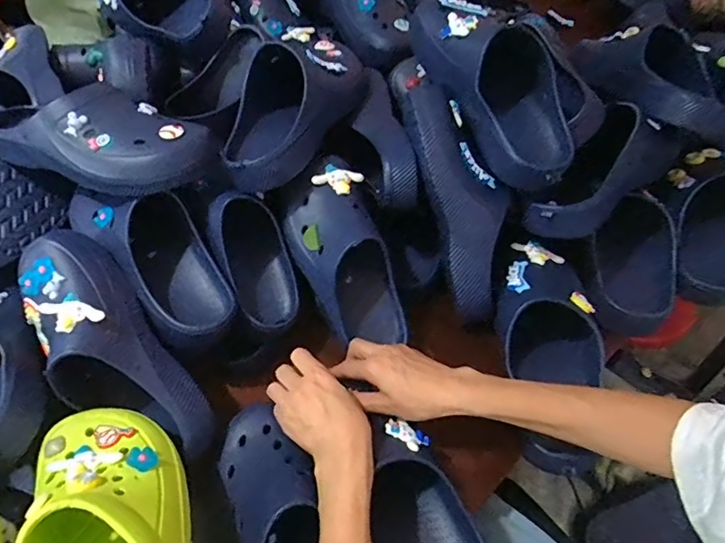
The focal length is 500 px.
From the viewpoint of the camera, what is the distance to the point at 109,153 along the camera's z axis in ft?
1.705

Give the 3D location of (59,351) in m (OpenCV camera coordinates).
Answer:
(-0.280, 0.074, 0.447)

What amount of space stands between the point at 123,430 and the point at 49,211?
333 millimetres

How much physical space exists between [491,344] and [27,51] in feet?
2.526

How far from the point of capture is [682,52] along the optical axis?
2.179ft

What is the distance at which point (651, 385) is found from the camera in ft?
3.964

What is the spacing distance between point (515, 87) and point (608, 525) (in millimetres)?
834

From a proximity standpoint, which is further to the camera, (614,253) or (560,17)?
(560,17)

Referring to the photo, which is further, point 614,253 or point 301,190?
point 614,253

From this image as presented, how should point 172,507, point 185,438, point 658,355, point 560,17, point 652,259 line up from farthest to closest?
point 658,355 → point 560,17 → point 652,259 → point 185,438 → point 172,507

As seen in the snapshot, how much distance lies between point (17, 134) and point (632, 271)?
0.833 m

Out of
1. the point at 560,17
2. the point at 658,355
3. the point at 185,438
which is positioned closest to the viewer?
the point at 185,438

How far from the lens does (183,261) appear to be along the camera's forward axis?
580 millimetres

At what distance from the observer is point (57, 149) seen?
1.714ft

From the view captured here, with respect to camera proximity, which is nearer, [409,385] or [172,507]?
[172,507]

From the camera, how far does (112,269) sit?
52.3 cm

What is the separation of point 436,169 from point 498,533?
0.419 meters

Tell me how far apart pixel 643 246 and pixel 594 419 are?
373 millimetres

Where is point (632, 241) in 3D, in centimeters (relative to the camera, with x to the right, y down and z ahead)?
(37.7, -4.3, 72.5)

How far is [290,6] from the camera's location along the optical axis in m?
0.876

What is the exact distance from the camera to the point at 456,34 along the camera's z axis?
58.4cm

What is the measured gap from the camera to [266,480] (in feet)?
1.583

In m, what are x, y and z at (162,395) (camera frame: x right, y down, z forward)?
(-0.197, 0.122, 0.482)
